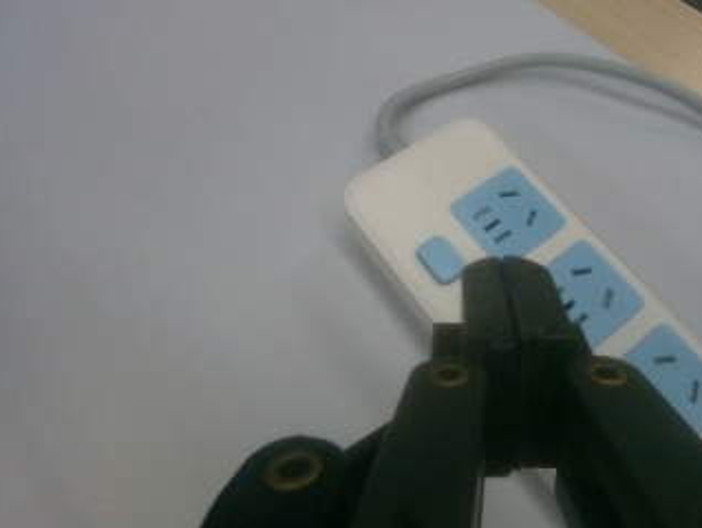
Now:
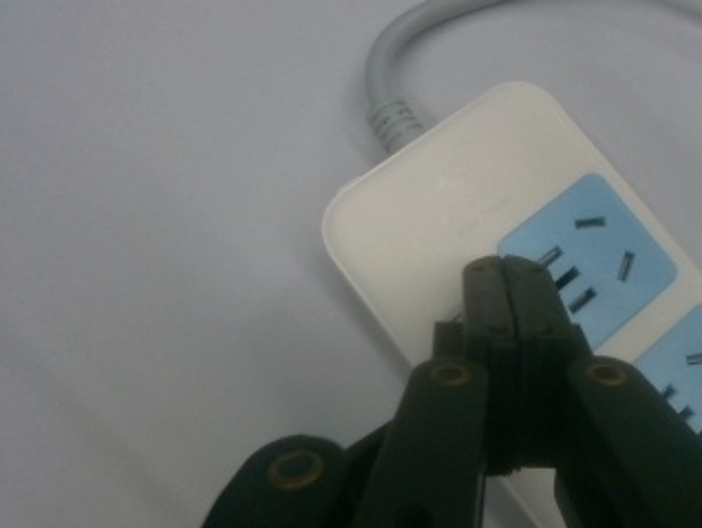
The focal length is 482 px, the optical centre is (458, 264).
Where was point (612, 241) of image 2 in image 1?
[523, 204]
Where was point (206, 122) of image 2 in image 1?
[274, 155]
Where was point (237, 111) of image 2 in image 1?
[294, 149]
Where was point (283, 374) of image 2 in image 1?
[314, 304]
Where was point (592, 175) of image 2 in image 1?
[511, 168]
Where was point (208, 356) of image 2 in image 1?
[266, 292]
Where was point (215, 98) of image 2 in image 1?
[280, 142]
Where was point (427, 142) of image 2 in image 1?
[409, 151]
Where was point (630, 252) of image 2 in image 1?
[534, 210]
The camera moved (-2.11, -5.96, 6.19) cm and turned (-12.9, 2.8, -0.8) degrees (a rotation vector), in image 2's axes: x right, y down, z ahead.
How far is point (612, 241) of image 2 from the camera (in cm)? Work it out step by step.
Same point in image 1: (523, 204)
Lens distortion: small
Corrected for the turn = (523, 204) rotated by (12.9, -2.8, 0.8) degrees = (504, 90)
Parallax in y = 90 − 241 = -151 px
Pixels from centre = 90 − 264 = -174 px
Depth = (focal length × move down − pixels from centre × move ahead) ÷ parallax = (482 × (-5.96) − (-174) × 6.19) ÷ (-151) = (-2872.72 − (-1077.06)) ÷ (-151) = -1795.66 ÷ (-151) = 11.9 cm
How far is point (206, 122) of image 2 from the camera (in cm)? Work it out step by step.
Same point in image 1: (274, 155)
Lens distortion: small
Corrected for the turn = (274, 155) rotated by (12.9, -2.8, 0.8) degrees = (232, 26)
Parallax in y = 26 − 122 = -96 px
Pixels from centre = 26 − 264 = -238 px
Depth = (focal length × move down − pixels from centre × move ahead) ÷ parallax = (482 × (-5.96) − (-238) × 6.19) ÷ (-96) = (-2872.72 − (-1473.22)) ÷ (-96) = -1399.5 ÷ (-96) = 14.6 cm
